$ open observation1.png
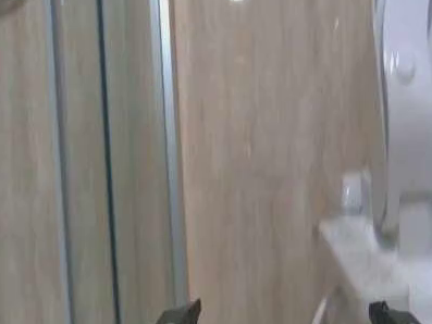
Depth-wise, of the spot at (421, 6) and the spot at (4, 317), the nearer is the spot at (421, 6).
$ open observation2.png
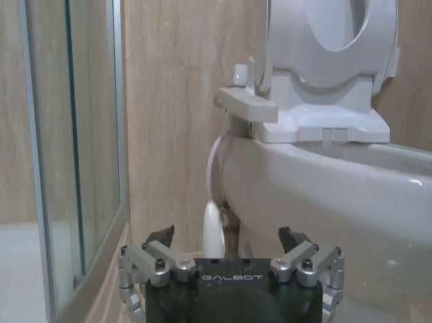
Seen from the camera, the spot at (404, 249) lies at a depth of 29.3 centimeters.
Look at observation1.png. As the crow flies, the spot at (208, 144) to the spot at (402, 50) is 50.0 centimeters.
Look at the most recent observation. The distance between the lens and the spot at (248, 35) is 88.4 centimeters.
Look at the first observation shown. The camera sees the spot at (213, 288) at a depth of 91.1 centimeters.
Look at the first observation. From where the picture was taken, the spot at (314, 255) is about 89.0 centimeters away.
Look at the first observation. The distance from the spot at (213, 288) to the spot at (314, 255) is 27.3 centimeters.
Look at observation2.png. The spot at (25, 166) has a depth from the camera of 75.9 centimeters.
